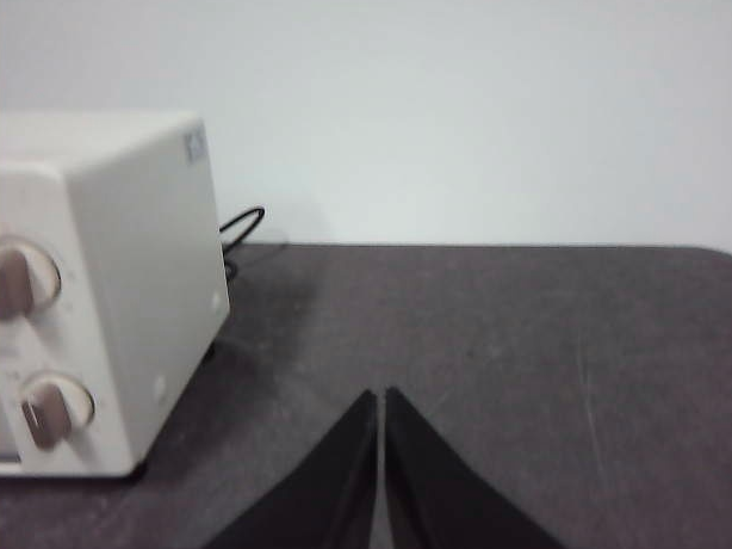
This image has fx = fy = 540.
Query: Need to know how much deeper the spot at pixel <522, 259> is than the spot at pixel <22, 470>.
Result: About 375 millimetres further away.
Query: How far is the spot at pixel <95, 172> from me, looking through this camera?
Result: Somewhere near 266 millimetres.
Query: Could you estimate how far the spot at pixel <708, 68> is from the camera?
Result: Depth: 629 millimetres.
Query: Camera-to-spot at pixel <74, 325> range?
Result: 267 millimetres, roughly.
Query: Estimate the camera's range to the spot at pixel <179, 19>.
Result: Approximately 631 millimetres.
